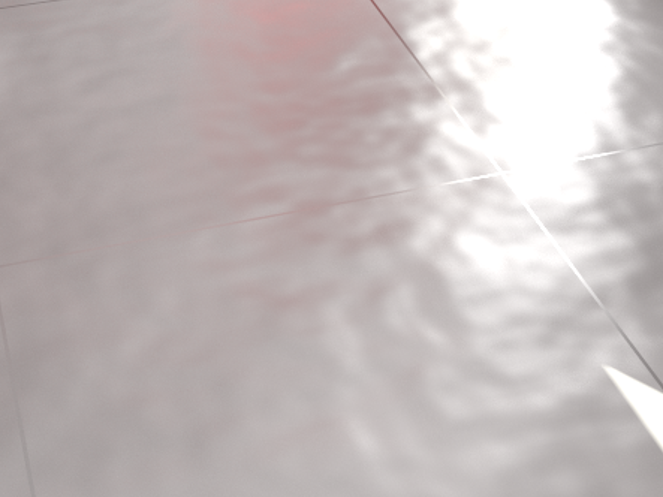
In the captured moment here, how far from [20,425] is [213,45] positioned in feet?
6.00

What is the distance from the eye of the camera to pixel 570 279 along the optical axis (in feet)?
11.7

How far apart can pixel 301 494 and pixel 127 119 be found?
1631 mm

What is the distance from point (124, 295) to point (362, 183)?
0.82m

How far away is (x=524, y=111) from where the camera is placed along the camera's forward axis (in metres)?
4.22

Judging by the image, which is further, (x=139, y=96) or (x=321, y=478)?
(x=139, y=96)

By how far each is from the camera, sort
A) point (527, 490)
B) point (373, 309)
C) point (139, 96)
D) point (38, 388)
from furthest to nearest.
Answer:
point (139, 96), point (373, 309), point (38, 388), point (527, 490)

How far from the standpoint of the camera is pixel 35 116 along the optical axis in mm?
4175

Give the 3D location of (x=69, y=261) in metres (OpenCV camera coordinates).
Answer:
(-0.71, 0.03, 3.61)

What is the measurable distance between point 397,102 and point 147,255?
107 centimetres

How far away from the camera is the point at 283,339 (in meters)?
3.37

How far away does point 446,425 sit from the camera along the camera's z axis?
3.15m

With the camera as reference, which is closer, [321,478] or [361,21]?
[321,478]

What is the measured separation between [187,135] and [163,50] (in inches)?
21.4

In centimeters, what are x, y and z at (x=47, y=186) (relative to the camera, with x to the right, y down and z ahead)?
(-84, -18, 388)

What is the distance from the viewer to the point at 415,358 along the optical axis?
3.32m

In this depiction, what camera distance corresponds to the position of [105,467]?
3.03m

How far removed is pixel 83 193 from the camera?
12.6ft

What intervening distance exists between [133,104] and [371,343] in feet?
4.40

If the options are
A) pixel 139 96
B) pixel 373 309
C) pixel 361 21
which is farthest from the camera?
pixel 361 21

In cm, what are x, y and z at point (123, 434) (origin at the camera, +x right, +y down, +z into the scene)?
(-48, 43, 311)

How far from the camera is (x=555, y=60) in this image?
448cm

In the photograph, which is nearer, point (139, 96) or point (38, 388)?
point (38, 388)
